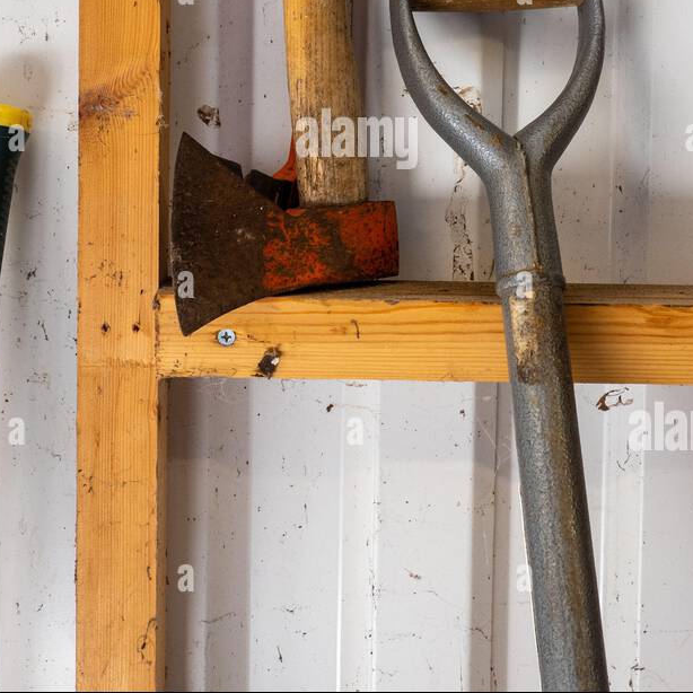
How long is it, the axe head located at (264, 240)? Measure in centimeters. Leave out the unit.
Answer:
12.2
